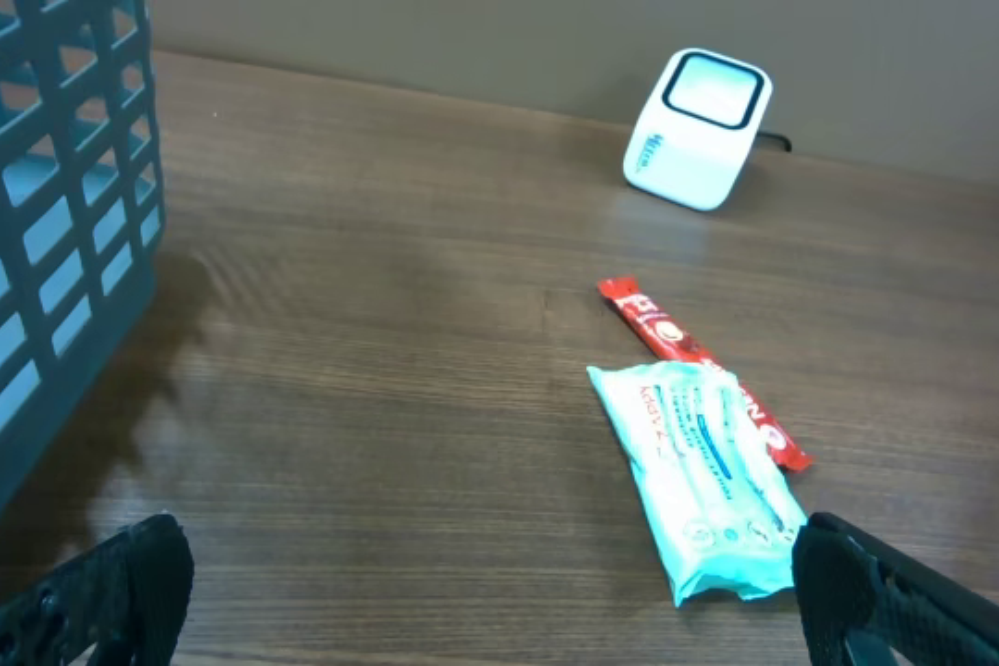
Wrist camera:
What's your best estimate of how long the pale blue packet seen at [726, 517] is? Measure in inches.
It comes to about 4.6in.

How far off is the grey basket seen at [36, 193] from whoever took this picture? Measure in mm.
190mm or so.

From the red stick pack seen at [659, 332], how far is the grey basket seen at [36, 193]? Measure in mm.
I'd say 297mm.

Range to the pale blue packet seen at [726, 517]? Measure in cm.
Its depth is about 25.3cm.

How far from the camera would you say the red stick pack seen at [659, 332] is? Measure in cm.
Somewhere near 35.6cm.

